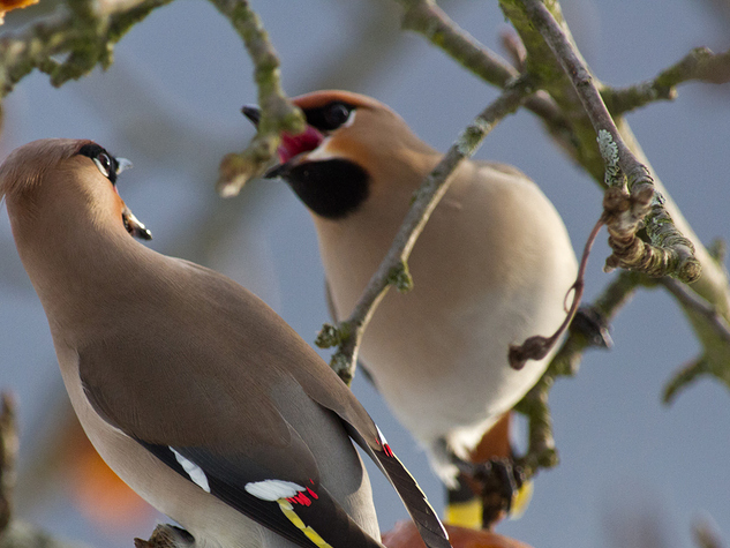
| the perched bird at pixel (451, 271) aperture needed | 7.5 cm. |
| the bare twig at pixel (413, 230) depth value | 36.4 cm. |
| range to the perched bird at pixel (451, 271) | 49.1 cm. |
